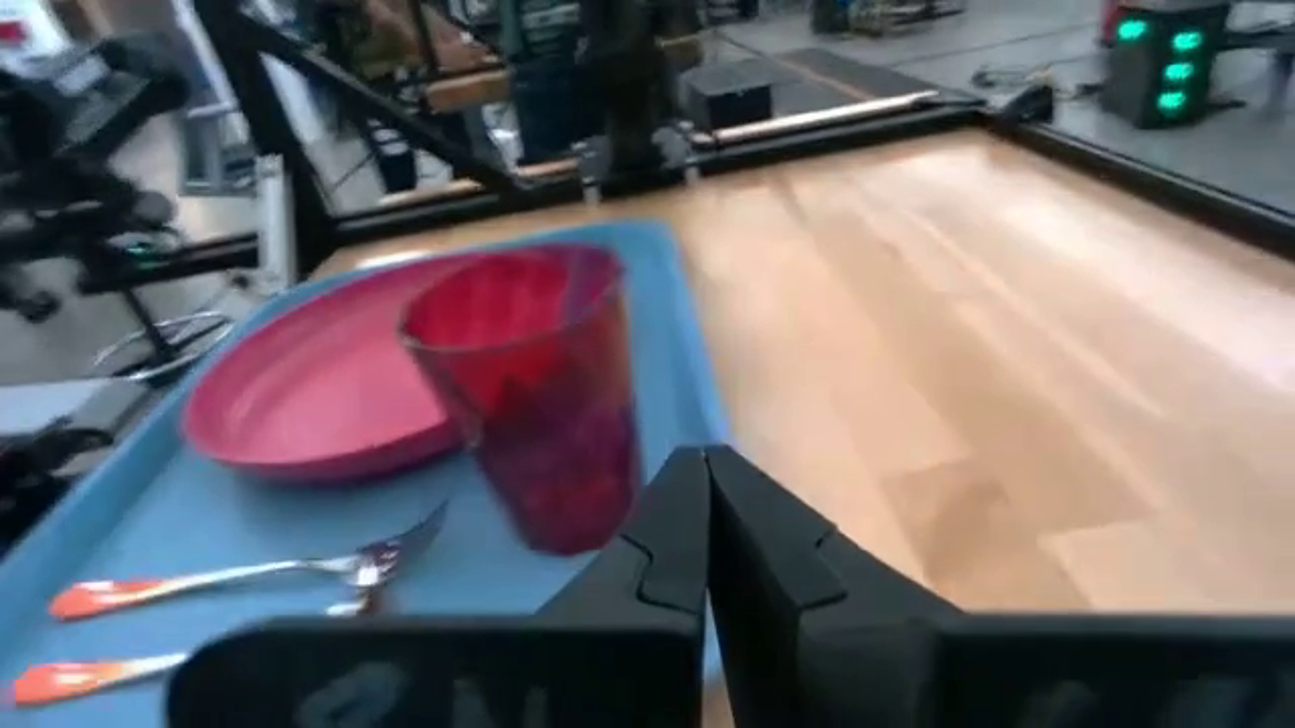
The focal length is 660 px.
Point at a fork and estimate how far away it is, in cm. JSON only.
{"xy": [367, 567], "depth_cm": 31.4}
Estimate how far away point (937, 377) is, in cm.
38.2
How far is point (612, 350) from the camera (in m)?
0.254
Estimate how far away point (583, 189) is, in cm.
70.9
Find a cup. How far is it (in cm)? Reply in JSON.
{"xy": [523, 354], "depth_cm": 23.0}
